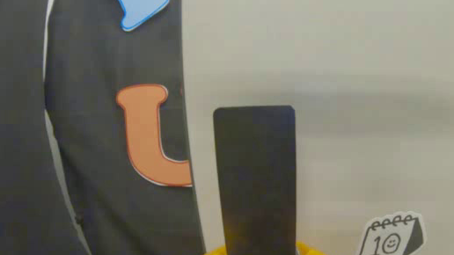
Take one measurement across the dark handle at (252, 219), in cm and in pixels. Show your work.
Physical size ≈ 3.2 cm
Edge pixels: (223, 220), (295, 218)
Size in the image = √((295 − 223)² + (220 − 218)²) = 72 px
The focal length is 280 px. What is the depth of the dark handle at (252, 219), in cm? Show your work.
Distance from the camera = focal length × physical size / size in the image = 280 × 3.2 / 72 = 12.4 cm
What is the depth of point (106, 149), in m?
0.693
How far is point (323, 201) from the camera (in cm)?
16.0
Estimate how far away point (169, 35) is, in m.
0.680
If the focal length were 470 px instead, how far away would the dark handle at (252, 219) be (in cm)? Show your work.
Distance from the camera = focal length × physical size / size in the image = 470 × 3.2 / 72 = 20.9 cm
